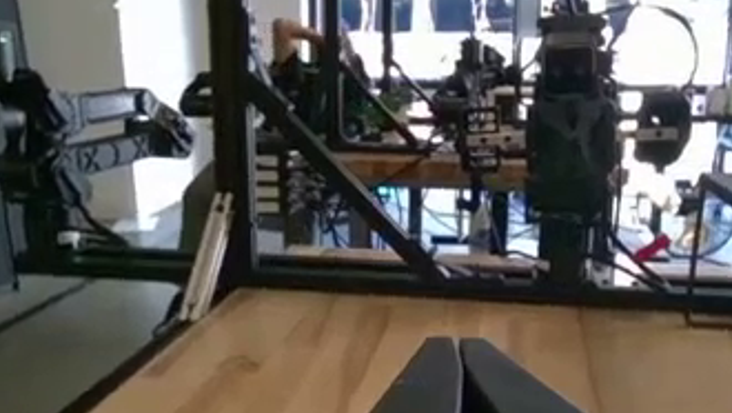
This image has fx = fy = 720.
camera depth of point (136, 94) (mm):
998
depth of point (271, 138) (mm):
902
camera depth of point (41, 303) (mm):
3352
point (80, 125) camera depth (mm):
907
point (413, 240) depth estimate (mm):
774
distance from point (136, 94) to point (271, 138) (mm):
225
